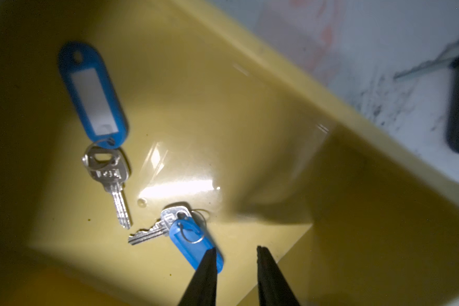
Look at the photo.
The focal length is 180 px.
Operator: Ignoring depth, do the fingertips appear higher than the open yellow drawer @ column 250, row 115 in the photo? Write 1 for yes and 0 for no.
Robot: 0
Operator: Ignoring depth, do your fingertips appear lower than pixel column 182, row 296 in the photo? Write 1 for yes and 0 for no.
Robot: 0
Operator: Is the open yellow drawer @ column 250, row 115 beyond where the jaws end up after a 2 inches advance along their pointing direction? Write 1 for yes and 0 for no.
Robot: 0
